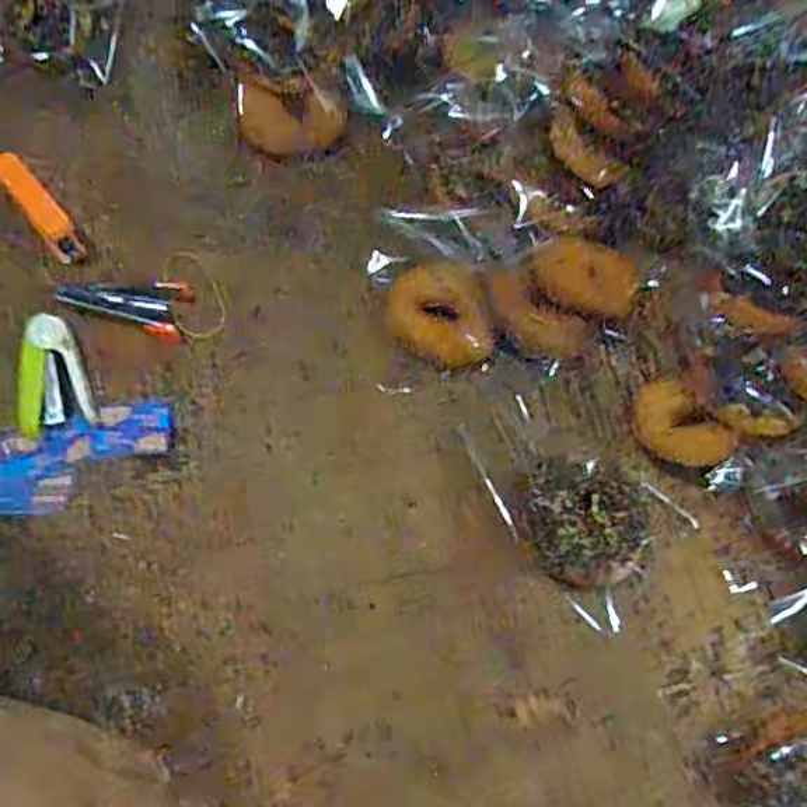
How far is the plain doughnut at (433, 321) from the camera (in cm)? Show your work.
Edges: (383, 314), (490, 314)
Physical span ≈ 8.1 cm
Span in pixels = 490 - 383 = 107 px
Focal length ≈ 800 px
Depth = focal length * physical span / span in pixels = 800 * 8.1 / 107 = 60.6 cm
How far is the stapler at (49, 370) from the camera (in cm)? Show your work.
Edges: (39, 312), (39, 434)
Physical span ≈ 8.7 cm
Span in pixels = 434 - 312 = 122 px
Depth = focal length * physical span / span in pixels = 800 * 8.7 / 122 = 57.0 cm
